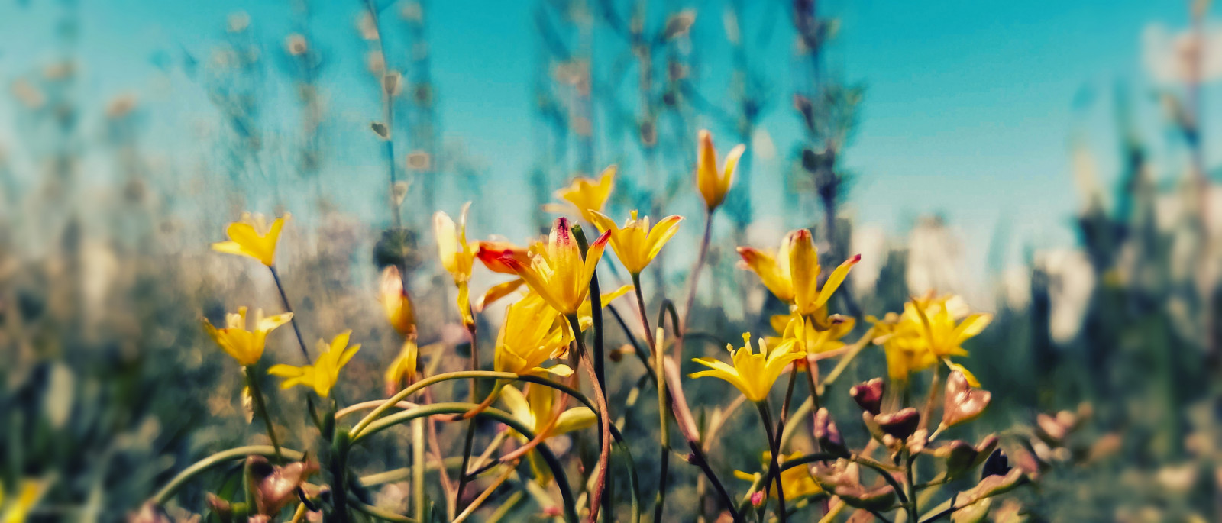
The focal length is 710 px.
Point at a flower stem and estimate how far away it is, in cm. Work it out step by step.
Location: (290, 311)
Endpoints: (272, 266), (309, 362)
Apparent size = √((309 − 272)² + (362 − 266)²) = 103 px
Actual size ≈ 2.3 cm
Depth = focal length × actual size ÷ apparent size = 710 × 2.3 ÷ 103 = 15.9 cm
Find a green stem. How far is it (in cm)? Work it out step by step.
Location: (262, 407)
Endpoints: (247, 366), (281, 461)
Apparent size = √((281 − 247)² + (461 − 366)²) = 101 px
Actual size ≈ 2.0 cm
Depth = focal length × actual size ÷ apparent size = 710 × 2.0 ÷ 101 = 14.1 cm
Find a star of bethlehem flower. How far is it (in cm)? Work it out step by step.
Location: (797, 274)
Endpoints: (739, 247), (834, 292)
Apparent size = √((834 − 739)² + (292 − 247)²) = 105 px
Actual size ≈ 2.0 cm
Depth = focal length × actual size ÷ apparent size = 710 × 2.0 ÷ 105 = 13.5 cm
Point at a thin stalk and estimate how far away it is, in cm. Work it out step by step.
Location: (470, 423)
Endpoints: (456, 511), (468, 303)
Apparent size = √((468 − 456)² + (511 − 303)²) = 208 px
Actual size ≈ 4.0 cm
Depth = focal length × actual size ÷ apparent size = 710 × 4.0 ÷ 208 = 13.7 cm
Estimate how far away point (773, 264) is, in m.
0.148
